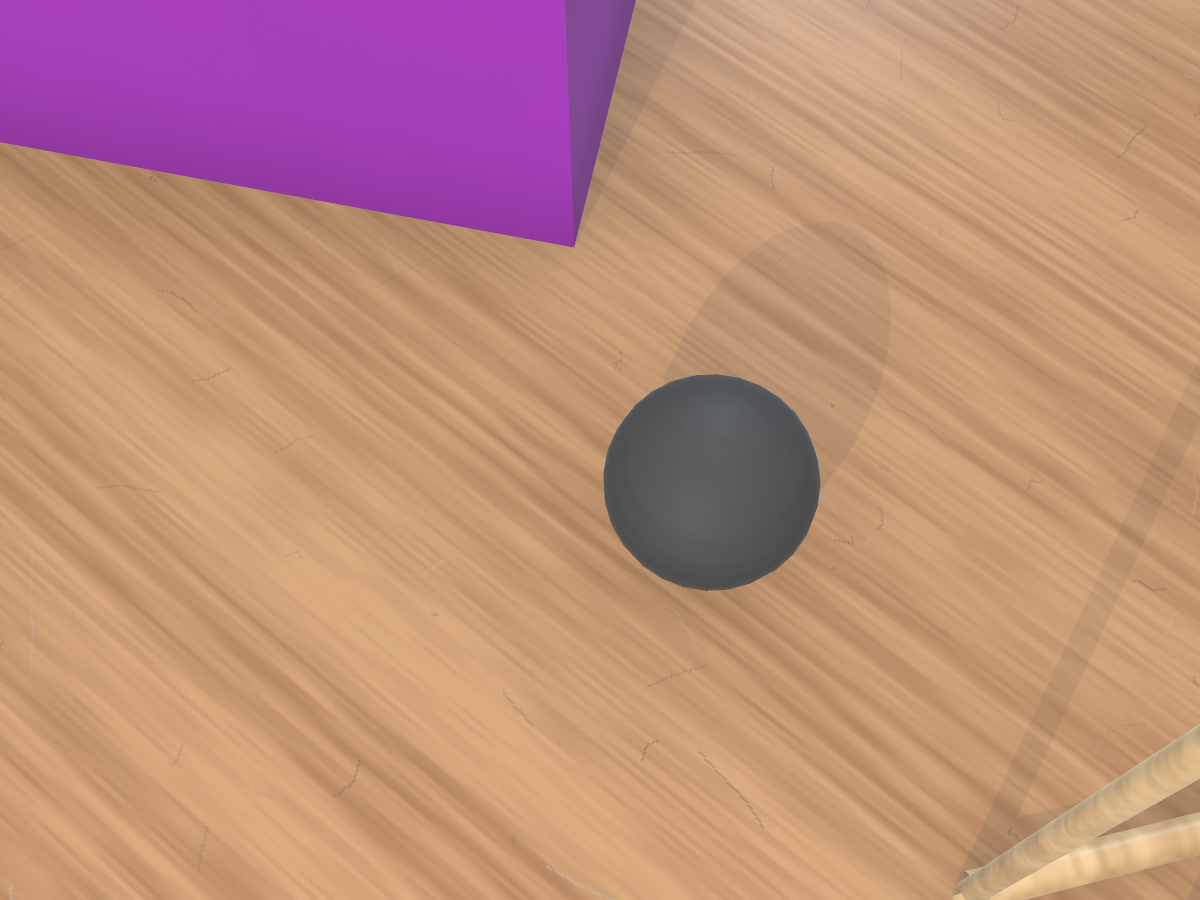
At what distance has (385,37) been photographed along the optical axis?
11.03 inches

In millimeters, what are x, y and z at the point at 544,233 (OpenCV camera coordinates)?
(-12, -45, 332)

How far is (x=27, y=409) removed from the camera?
1.051 ft

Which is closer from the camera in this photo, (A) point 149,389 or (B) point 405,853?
(B) point 405,853

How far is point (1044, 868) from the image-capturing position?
277mm

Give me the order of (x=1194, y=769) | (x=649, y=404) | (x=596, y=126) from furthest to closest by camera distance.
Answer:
(x=596, y=126), (x=649, y=404), (x=1194, y=769)

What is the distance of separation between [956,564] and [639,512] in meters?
0.069

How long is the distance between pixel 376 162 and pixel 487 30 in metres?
0.056

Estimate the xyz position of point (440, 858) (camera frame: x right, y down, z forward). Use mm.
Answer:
(-29, 74, 286)

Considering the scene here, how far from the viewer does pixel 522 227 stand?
1.087 feet

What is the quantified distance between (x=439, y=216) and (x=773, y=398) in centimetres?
9.1

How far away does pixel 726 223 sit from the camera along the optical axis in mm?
336

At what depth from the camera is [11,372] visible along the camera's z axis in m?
0.324

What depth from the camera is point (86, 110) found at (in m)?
0.325

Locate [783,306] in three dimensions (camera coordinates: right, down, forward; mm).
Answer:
(38, -30, 329)

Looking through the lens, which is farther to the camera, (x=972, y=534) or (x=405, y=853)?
(x=972, y=534)

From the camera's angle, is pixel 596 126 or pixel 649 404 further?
pixel 596 126

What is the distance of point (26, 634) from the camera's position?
0.991 ft

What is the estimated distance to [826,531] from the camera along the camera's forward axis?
1.016ft

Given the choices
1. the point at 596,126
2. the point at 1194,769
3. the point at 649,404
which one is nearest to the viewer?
the point at 1194,769

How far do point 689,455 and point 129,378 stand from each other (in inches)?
4.83

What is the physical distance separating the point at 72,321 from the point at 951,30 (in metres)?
0.202

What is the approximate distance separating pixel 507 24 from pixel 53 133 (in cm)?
12.1
